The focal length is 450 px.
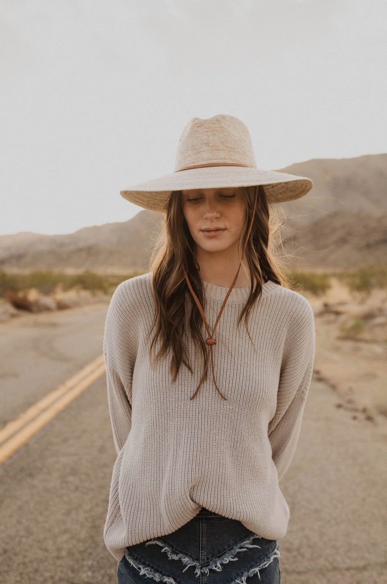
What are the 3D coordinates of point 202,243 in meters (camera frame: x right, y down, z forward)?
(0.03, -0.17, 1.60)

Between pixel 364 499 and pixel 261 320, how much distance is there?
230 cm

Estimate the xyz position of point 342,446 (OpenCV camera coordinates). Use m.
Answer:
(1.33, 1.38, 4.07)

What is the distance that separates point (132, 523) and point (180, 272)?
83cm

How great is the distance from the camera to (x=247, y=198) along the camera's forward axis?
66.6 inches

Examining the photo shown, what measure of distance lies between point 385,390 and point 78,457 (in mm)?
3720

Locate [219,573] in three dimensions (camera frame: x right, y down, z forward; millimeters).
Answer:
(78, 853, 1375)

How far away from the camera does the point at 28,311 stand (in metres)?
14.3

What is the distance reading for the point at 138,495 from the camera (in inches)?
57.2

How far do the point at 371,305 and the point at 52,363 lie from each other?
8.53 m

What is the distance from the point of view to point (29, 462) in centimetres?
366

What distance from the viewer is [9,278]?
1665 centimetres

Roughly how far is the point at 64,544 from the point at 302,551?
139cm

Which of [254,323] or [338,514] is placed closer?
[254,323]

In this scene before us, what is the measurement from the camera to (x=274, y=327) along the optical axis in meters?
1.61

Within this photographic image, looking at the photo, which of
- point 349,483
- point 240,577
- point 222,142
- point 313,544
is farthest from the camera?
point 349,483

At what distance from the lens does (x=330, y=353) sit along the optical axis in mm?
8239

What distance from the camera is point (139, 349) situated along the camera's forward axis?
5.19 ft

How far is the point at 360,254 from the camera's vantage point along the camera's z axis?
62.6 metres

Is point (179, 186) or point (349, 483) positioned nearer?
point (179, 186)

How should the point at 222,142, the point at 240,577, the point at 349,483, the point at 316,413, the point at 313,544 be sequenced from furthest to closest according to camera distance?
the point at 316,413 → the point at 349,483 → the point at 313,544 → the point at 222,142 → the point at 240,577

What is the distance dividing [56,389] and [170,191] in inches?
173
